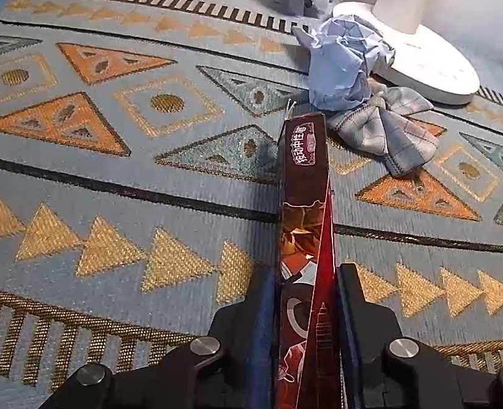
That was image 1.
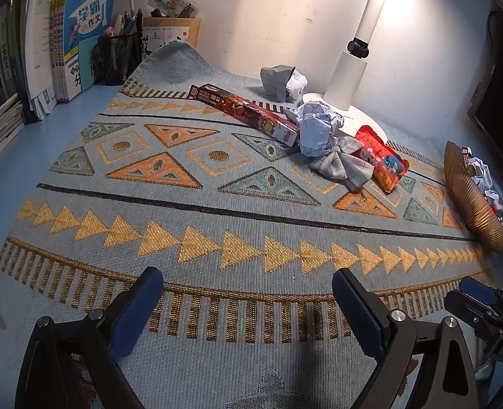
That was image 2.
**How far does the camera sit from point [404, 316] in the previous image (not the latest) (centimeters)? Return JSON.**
{"result_cm": 14.9}

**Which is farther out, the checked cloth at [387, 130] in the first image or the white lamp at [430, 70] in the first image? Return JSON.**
{"result": "white lamp"}

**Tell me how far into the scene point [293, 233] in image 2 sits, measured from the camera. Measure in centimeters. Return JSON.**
{"result_cm": 15.8}

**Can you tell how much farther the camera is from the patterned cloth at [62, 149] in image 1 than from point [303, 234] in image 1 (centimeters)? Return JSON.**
{"result_cm": 3.3}

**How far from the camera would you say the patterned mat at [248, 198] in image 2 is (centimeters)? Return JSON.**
{"result_cm": 17.0}

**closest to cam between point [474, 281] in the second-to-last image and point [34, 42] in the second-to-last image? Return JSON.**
{"result": "point [474, 281] in the second-to-last image"}

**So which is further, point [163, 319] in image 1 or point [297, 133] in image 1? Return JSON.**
{"result": "point [297, 133] in image 1"}

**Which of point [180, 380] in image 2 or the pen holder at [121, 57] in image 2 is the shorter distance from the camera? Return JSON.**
{"result": "point [180, 380] in image 2"}

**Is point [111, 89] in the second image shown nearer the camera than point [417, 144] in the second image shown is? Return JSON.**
{"result": true}

